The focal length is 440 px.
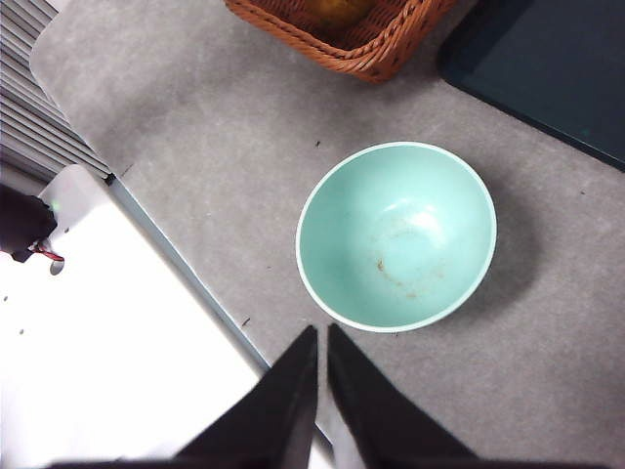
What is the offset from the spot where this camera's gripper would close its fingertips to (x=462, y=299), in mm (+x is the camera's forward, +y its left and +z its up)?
(122, -78, -7)

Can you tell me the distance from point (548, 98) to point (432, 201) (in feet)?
0.353

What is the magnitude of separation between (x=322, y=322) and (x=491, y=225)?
0.445ft

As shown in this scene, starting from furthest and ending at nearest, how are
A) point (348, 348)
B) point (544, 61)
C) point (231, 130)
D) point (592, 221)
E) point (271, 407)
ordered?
point (231, 130) > point (544, 61) > point (592, 221) > point (348, 348) > point (271, 407)

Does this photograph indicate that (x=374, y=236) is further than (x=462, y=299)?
Yes

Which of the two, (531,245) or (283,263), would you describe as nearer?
(531,245)

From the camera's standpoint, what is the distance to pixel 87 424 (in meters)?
0.360

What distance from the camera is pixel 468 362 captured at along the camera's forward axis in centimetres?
27.2

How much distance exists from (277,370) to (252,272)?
0.862 feet

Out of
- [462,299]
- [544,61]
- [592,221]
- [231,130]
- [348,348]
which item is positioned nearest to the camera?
[348,348]

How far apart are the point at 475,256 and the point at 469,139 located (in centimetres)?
9.6

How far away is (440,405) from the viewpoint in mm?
269

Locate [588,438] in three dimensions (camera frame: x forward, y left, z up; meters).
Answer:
(0.236, -0.144, -0.110)

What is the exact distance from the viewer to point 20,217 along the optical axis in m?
0.429

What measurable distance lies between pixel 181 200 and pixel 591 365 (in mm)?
341

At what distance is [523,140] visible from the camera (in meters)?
0.306

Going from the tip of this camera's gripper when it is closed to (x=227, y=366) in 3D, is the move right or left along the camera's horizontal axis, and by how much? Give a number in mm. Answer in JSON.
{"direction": "left", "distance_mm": 71}

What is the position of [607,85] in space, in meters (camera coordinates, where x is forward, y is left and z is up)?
(0.293, -0.191, 0.098)

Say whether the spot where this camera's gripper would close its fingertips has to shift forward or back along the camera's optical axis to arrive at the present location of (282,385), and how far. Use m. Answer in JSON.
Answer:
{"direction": "back", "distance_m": 0.035}

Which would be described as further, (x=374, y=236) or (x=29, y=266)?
(x=29, y=266)

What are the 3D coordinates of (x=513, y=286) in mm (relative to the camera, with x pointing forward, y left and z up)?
(277, -121, -34)

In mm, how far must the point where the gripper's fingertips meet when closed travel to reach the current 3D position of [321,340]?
196

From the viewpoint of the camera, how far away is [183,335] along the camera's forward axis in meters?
0.356

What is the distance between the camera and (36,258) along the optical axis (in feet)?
1.490

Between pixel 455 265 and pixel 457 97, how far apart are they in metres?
0.135

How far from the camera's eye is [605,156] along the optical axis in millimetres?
277

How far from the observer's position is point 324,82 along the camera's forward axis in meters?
0.393
